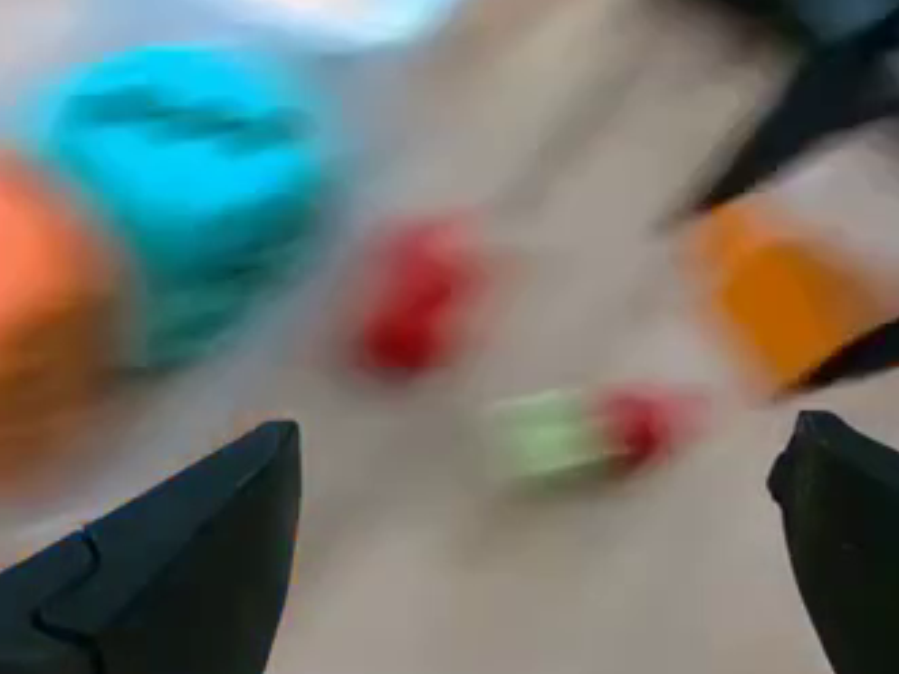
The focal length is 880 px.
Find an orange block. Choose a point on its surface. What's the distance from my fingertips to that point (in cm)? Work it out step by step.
Where the fingertips would meet: at (539, 453), depth ≈ 11.0 cm
Orange block: at (791, 300), depth ≈ 24.6 cm
Forward = object depth - fingertip depth = 24.6 - 11.0 = 13.6 cm
Right of the fingertips ≈ 8.3 cm
Down from the fingertips ≈ -1.9 cm
Total distance = sqrt(forward^2 + right^2 + down^2) = sqrt(13.6^2 + 8.3^2 + (-1.9)^2) = 16.0 cm
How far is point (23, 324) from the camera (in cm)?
22.9
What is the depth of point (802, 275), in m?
0.246
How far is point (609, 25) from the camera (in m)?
0.546
